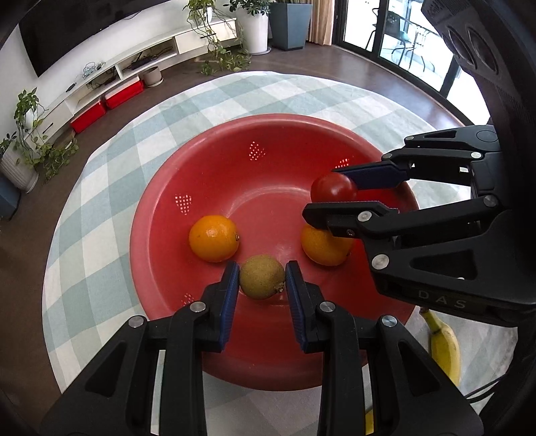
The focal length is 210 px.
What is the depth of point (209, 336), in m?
0.065
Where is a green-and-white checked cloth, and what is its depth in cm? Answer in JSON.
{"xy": [95, 236], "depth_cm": 17.7}
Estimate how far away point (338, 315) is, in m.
0.070
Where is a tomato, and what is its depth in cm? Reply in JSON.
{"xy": [334, 186], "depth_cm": 12.3}
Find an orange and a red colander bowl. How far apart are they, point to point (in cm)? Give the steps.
Orange: pixel (213, 238), depth: about 13.9 cm
Red colander bowl: pixel (250, 170), depth: about 18.5 cm
Difference in the image plane: about 6.1 cm
Depth difference = 18.5 - 13.9 = 4.6 cm
Straight-line distance = sqrt(difference in the image plane^2 + depth difference^2) = sqrt(6.1^2 + 4.6^2) = 7.6 cm
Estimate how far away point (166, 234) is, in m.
0.134
